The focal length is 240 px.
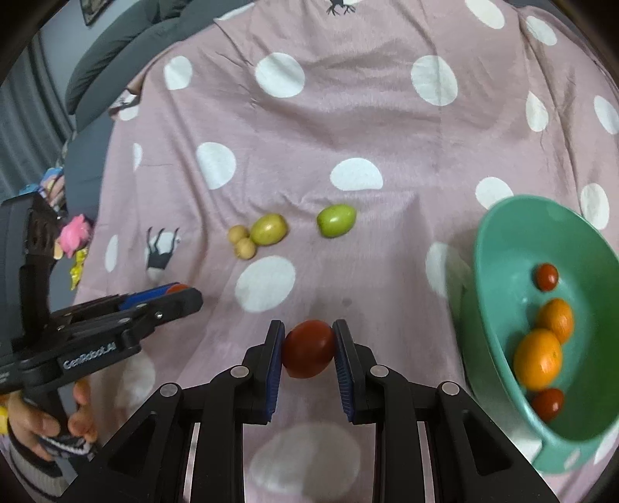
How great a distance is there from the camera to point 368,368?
0.082 meters

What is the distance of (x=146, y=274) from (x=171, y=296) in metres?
0.200

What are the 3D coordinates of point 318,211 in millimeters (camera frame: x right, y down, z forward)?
(12, -63, 275)

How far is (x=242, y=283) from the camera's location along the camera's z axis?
25.8cm

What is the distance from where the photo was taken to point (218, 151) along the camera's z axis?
288 millimetres

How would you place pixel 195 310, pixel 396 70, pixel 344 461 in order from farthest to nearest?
1. pixel 396 70
2. pixel 195 310
3. pixel 344 461

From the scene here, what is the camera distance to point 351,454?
0.368 feet

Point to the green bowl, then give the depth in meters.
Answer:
(499, 232), 0.150 meters

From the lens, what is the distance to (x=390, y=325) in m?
0.182

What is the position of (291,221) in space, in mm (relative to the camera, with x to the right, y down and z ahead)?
(-21, -52, 287)

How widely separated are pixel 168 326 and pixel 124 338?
0.156m

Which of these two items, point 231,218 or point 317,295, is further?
point 231,218

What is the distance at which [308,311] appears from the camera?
21.5 centimetres

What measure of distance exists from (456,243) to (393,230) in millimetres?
69

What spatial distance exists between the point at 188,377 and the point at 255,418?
0.161 m

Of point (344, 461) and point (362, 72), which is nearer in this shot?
point (344, 461)

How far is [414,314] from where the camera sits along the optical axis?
167 mm

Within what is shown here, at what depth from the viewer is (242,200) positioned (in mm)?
294
